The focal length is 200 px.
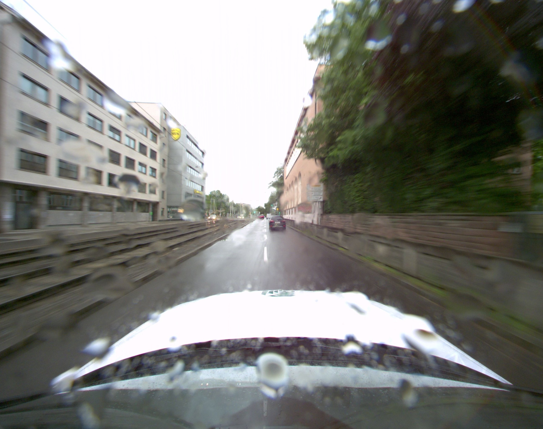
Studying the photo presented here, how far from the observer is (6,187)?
15.3 m

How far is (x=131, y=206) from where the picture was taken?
30020mm

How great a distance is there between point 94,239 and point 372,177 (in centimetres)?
1583

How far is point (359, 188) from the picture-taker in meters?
11.7

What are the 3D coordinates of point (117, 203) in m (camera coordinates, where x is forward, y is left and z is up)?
(29.13, 22.64, 1.32)

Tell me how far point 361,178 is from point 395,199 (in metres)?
3.04

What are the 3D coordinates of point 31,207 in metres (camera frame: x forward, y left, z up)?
(17.58, 21.06, 0.51)

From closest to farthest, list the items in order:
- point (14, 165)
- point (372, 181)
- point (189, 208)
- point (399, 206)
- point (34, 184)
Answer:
1. point (399, 206)
2. point (372, 181)
3. point (14, 165)
4. point (34, 184)
5. point (189, 208)

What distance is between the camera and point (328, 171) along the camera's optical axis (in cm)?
1643

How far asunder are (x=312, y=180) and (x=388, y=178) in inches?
552

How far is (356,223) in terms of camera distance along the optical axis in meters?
11.8

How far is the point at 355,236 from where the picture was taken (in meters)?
7.40

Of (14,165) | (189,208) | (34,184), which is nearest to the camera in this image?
(14,165)

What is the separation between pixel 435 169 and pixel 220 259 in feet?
26.4

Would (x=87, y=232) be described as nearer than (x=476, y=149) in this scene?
No

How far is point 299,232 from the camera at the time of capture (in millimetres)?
17159

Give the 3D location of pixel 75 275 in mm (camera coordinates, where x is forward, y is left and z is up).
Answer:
(5109, 5016, -1534)

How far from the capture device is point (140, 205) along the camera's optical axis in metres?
34.4

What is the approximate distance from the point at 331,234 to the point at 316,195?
9.30m

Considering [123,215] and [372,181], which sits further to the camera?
[123,215]

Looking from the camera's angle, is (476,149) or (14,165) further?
(14,165)

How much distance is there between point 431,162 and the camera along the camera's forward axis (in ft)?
23.2

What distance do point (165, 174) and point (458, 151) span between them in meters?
43.5
